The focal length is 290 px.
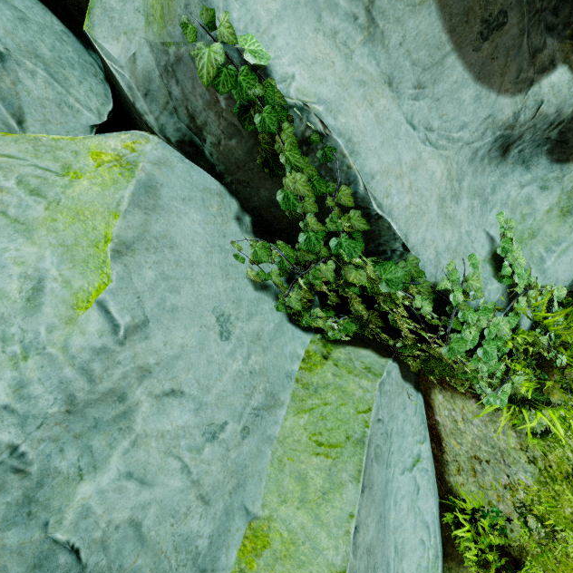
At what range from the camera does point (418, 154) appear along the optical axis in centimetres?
217

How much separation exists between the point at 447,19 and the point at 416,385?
127 inches

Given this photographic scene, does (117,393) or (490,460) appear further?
(490,460)

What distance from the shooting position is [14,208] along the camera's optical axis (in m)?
1.79

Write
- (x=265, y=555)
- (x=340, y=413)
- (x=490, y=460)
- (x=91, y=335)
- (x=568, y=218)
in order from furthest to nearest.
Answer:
(x=490, y=460) → (x=568, y=218) → (x=340, y=413) → (x=265, y=555) → (x=91, y=335)

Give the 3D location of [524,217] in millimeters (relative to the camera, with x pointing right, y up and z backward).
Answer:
(2298, 670, -2806)

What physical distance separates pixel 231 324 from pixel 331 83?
179cm

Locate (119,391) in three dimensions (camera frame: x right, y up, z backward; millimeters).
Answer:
(-1022, -639, -1768)

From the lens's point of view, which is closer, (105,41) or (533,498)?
(105,41)

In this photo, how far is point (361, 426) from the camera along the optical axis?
253cm

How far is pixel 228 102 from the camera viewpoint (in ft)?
5.98

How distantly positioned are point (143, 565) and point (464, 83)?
12.2ft

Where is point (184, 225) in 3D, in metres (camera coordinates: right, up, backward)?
(-0.75, 0.45, -2.14)

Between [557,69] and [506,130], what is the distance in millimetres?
496

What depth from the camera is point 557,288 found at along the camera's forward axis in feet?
8.84

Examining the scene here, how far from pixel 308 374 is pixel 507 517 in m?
2.53

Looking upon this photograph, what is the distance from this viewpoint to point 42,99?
204cm

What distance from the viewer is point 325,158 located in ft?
6.02

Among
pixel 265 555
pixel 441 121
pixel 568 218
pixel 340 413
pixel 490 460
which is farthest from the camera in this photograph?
pixel 490 460

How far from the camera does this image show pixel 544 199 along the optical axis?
2797 millimetres

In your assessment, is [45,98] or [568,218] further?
[568,218]

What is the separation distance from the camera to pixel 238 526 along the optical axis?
2110 mm

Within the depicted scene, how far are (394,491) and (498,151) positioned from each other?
11.0ft
